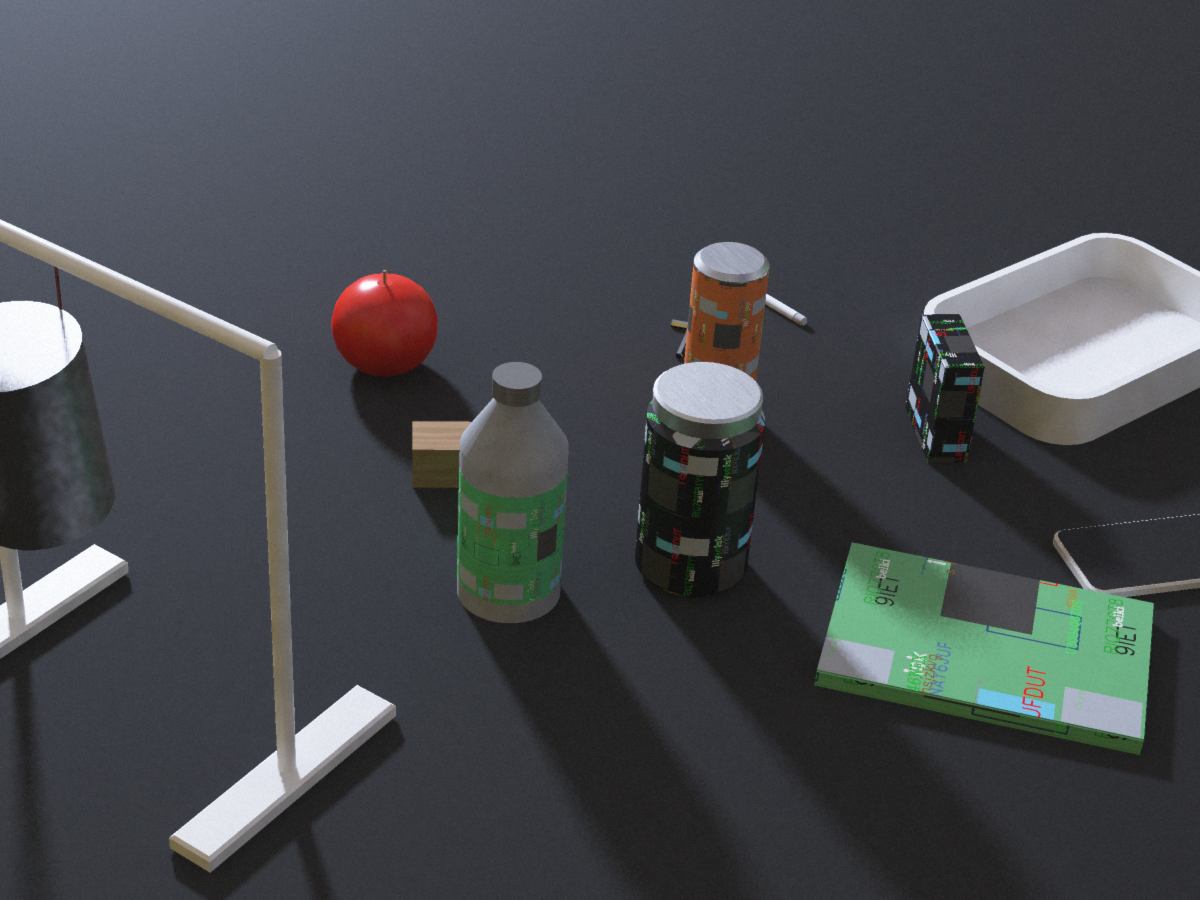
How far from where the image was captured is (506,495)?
1276mm

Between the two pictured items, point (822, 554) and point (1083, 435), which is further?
point (1083, 435)

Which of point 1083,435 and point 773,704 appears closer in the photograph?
point 773,704

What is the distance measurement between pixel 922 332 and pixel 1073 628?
272mm

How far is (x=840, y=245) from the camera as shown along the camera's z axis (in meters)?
1.761

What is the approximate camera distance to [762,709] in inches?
50.40

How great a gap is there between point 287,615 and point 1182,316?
872 mm

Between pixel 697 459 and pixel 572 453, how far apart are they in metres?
0.211

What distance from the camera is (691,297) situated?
4.843 ft

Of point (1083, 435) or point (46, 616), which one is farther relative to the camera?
point (1083, 435)

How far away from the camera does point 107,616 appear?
1317 mm

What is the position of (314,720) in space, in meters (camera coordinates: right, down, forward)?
(-0.168, 0.159, 1.233)

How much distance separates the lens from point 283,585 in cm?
111.7

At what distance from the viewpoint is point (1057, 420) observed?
1.524m

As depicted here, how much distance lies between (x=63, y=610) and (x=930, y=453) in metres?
0.611

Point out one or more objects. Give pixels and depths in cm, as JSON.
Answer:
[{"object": "hex key", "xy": [682, 343], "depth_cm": 161.0}, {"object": "can", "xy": [727, 306], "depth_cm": 145.5}]

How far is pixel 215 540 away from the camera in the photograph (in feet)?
4.547

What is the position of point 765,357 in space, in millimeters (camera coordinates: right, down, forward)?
(127, -71, 1610)
